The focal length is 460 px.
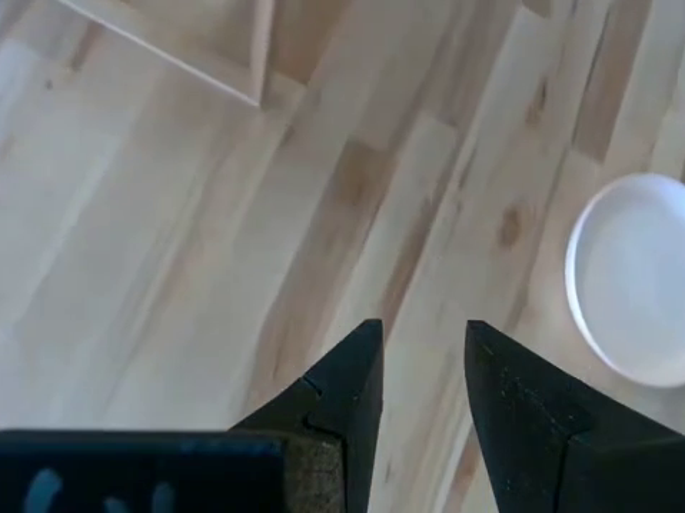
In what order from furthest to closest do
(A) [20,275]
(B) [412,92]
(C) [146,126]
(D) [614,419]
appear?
(B) [412,92], (C) [146,126], (A) [20,275], (D) [614,419]

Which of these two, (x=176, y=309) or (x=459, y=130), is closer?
(x=176, y=309)

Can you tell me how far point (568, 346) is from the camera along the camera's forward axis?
37.7 cm

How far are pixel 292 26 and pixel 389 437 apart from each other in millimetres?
320

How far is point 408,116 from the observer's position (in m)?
0.372

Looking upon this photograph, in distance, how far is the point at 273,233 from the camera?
13.34 inches

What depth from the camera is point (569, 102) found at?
40.8cm

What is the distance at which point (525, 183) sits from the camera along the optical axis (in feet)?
1.270

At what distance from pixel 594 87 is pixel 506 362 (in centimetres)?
43.5

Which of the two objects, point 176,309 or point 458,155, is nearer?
point 176,309

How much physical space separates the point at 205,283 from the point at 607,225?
34.4 centimetres

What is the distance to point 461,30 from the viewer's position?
1.287 ft

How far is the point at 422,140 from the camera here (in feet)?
1.220

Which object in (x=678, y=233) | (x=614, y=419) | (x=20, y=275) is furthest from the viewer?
(x=678, y=233)

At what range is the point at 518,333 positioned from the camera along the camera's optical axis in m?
0.369

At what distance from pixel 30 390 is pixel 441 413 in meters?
0.272

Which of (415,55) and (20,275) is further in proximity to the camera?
(415,55)

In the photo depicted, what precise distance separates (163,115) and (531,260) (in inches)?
11.98

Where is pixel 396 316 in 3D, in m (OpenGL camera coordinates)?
(0.042, -0.046, -0.350)

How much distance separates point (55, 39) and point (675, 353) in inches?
21.67

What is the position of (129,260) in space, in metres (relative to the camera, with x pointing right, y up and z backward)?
(-0.139, -0.003, -0.318)

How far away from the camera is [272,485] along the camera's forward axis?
0.119ft

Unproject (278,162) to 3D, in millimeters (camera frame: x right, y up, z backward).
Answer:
(-46, 69, -346)
